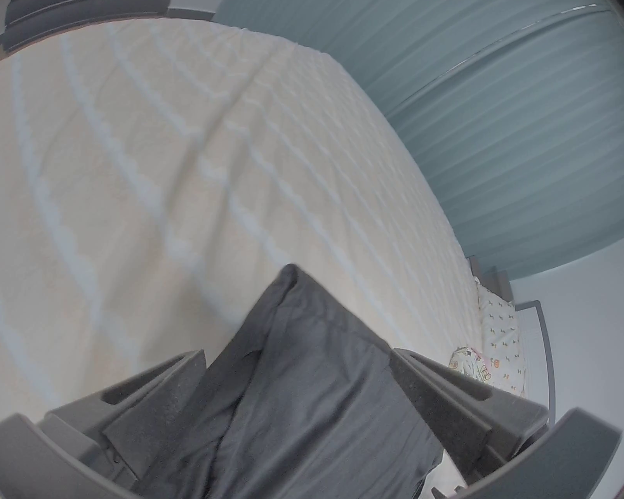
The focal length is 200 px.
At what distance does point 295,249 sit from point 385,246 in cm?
22.0

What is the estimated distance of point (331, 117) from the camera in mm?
433

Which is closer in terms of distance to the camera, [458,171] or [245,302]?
[245,302]

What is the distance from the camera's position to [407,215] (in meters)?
0.532

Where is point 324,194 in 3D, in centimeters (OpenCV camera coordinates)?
(1.9, -8.1, 29.6)

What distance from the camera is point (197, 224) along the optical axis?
153mm

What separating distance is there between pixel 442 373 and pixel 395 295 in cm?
30.0

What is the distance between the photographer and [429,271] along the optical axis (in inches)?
20.36

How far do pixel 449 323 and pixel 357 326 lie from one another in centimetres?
50.1

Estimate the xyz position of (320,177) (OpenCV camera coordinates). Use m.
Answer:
(0.015, -0.113, 0.308)

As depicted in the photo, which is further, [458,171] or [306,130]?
[458,171]

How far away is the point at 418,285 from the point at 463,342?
46.4cm

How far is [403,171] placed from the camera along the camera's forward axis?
684 millimetres

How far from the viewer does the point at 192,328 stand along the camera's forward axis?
128 millimetres

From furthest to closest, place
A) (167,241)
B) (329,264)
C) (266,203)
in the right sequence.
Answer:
(329,264), (266,203), (167,241)

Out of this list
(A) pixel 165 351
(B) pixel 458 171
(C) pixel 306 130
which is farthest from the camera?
(B) pixel 458 171

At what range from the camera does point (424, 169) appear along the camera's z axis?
123.5cm

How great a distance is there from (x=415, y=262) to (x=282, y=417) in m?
0.435

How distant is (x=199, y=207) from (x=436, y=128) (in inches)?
56.76

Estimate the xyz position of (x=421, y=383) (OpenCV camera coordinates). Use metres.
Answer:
(0.045, 0.053, 0.066)

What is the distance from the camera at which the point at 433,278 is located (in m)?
0.535

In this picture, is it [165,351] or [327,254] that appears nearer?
[165,351]

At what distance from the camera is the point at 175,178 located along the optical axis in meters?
0.149
